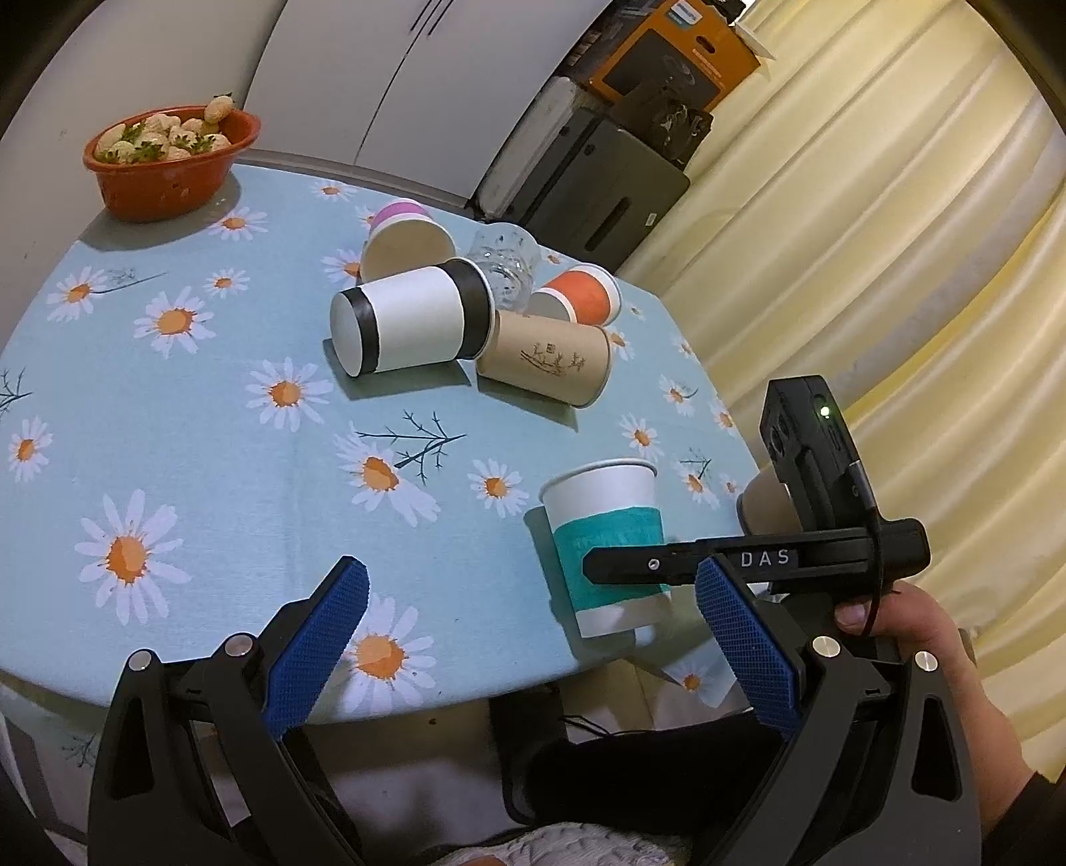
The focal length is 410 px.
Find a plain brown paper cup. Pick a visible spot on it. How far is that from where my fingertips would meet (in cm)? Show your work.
Where the fingertips would meet: pixel (534, 553), depth: about 13.1 cm
Plain brown paper cup: pixel (557, 359), depth: about 29.1 cm
Forward = object depth - fingertip depth = 29.1 - 13.1 = 16.0 cm
Right of the fingertips: about 1.6 cm
Down from the fingertips: about -9.6 cm
Straight-line distance = sqrt(forward^2 + right^2 + down^2) = sqrt(16.0^2 + 1.6^2 + (-9.6)^2) = 18.7 cm
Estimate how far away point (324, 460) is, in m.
0.20
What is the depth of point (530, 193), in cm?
118.8
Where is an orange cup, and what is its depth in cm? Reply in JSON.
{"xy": [583, 296], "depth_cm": 36.2}
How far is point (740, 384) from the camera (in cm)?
101.0
